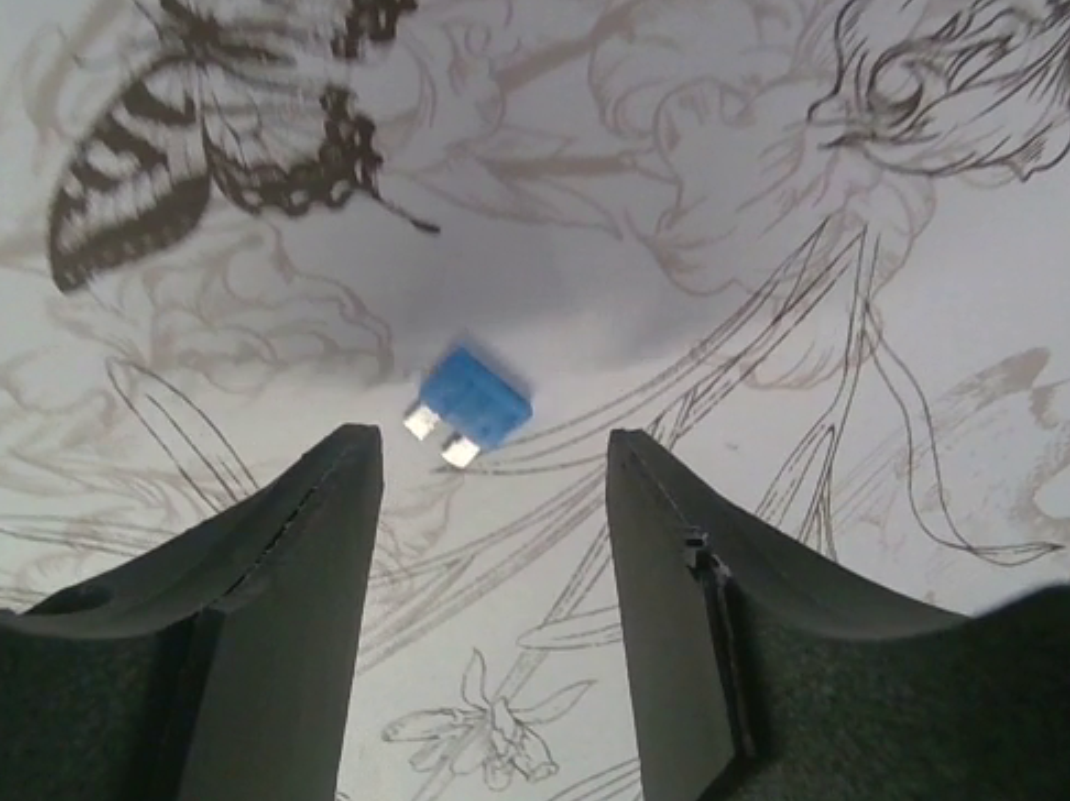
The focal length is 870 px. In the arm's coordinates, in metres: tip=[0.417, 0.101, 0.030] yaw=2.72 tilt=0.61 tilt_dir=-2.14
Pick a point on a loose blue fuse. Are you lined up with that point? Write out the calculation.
Loose blue fuse: at (467, 408)
Going straight down, the gripper lands at: (468, 416)
Error right in the image ~ 0.000 m
Error up in the image ~ 0.001 m
Image right, in the arm's axes = (cos(yaw), sin(yaw)) = (cos(2.72), sin(2.72)) = (-0.912, 0.409)
Image up, in the arm's axes = (-sin(yaw), cos(yaw)) = (-0.409, -0.912)
Move = error right * image right + error up * image up = 0.000 * (-0.912, 0.409) + 0.001 * (-0.409, -0.912) = (0.000, -0.001) m
New position = tip + move = (0.417, 0.101) + (0.000, -0.001) = (0.417, 0.100) m
Length of the move = sqrt(0.000**2 + (-0.001)**2) = 0.001 m
Lined up (within 0.02 m)? 0.001 < 0.02, so yes
